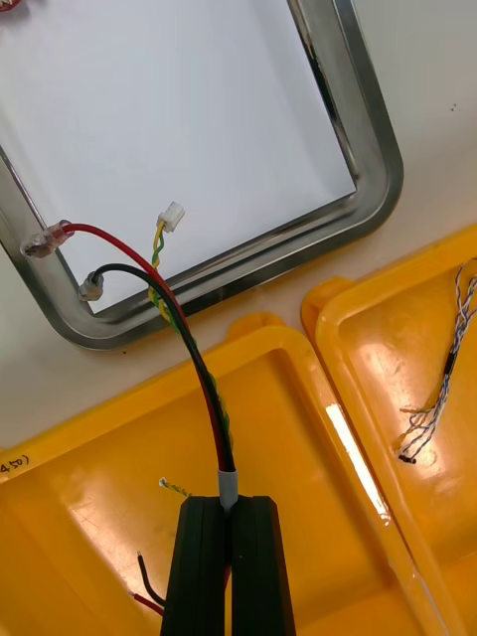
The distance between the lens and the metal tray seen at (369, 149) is 0.259 meters.
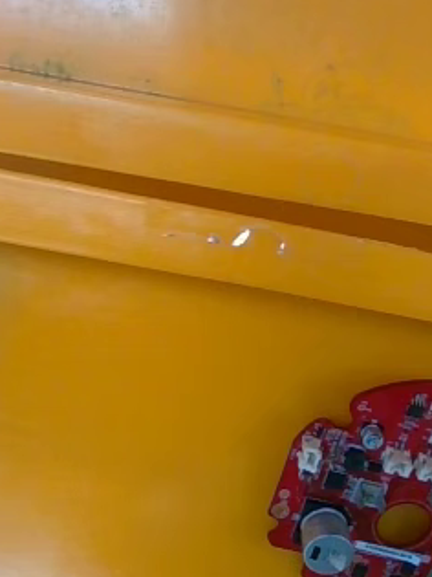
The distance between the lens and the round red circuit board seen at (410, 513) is 0.233 meters.
